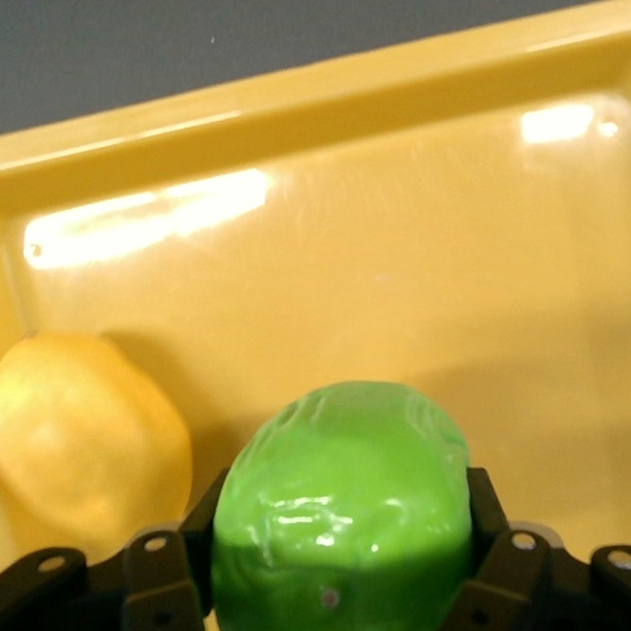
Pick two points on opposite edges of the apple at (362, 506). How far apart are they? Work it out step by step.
True size ≈ 5.9 cm
Opposite edges: (217, 506), (469, 506)
Size in pixels = 469 − 217 = 252 px
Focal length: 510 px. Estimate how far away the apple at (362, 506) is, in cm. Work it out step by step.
Depth = focal length × true size / size in pixels = 510 × 5.9 / 252 = 11.9 cm
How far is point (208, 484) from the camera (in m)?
0.228
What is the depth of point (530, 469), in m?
0.229
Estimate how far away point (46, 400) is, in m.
0.184
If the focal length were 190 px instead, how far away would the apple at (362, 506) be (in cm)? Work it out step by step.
Depth = focal length × true size / size in pixels = 190 × 5.9 / 252 = 4.4 cm
